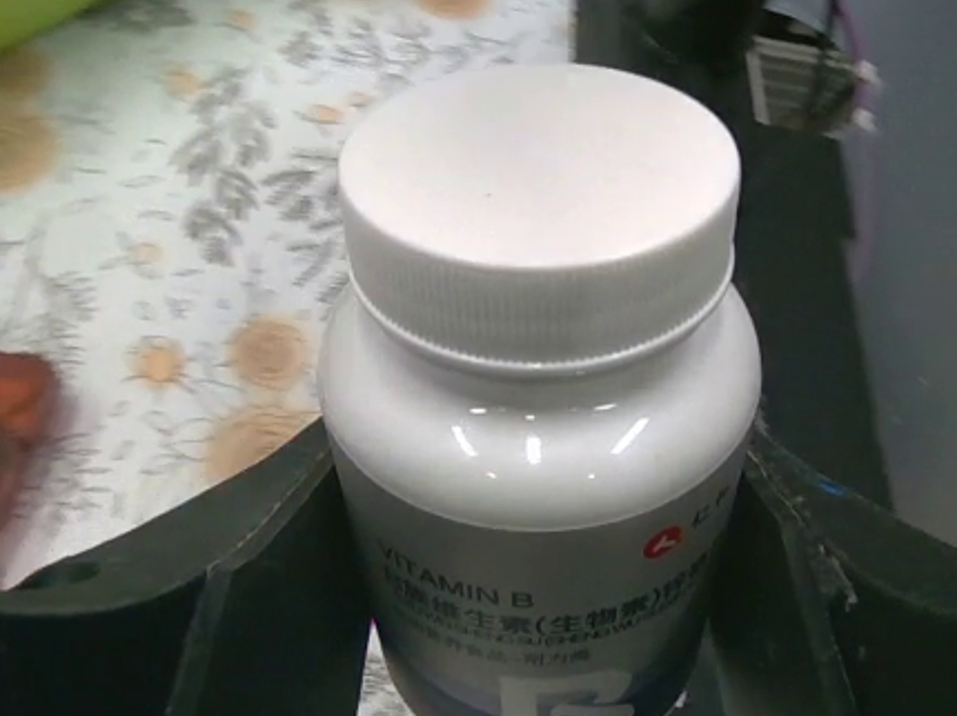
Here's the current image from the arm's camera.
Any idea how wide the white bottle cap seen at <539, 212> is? 0.035 m
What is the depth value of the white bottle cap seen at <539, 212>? 0.076 m
